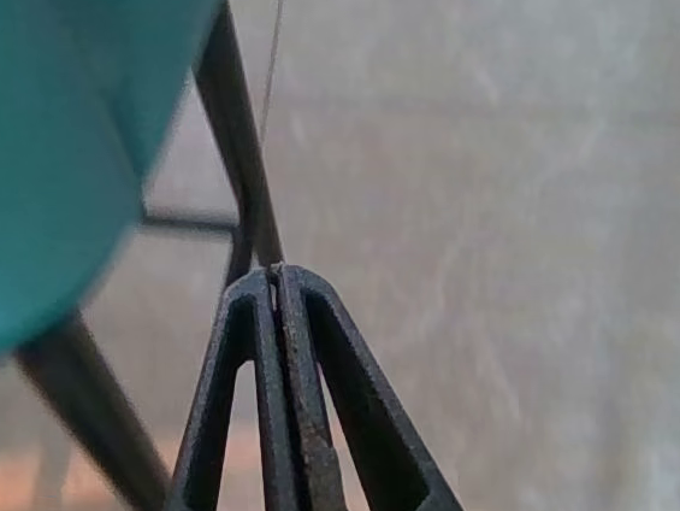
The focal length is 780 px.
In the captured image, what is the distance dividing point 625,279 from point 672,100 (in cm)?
29.6

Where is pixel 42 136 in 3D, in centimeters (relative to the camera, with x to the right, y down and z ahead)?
(-8.0, -3.2, 20.2)

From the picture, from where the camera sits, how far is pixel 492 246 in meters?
0.967

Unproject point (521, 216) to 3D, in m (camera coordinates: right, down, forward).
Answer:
(0.214, -0.045, 0.993)

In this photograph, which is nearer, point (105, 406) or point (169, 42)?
point (169, 42)

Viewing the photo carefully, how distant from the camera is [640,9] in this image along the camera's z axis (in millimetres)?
1199

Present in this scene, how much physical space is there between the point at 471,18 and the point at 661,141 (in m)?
0.315

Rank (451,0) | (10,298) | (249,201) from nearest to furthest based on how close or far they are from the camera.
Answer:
(10,298) < (249,201) < (451,0)

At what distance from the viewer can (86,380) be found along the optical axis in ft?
1.195

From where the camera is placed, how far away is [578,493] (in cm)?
80.5

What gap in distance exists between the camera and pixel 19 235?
21.7 cm

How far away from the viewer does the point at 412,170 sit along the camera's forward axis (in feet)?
3.366

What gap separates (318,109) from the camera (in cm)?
107.8

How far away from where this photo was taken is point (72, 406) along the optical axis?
0.369 m

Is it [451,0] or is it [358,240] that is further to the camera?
[451,0]

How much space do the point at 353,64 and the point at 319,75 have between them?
0.167ft

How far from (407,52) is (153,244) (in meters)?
0.461

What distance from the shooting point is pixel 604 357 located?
0.891 metres

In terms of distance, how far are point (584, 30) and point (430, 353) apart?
56.4cm

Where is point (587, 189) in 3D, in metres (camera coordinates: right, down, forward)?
(0.297, -0.078, 1.018)

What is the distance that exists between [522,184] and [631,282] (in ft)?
0.574

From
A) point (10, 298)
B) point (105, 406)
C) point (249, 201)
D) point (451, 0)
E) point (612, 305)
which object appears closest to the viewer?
point (10, 298)
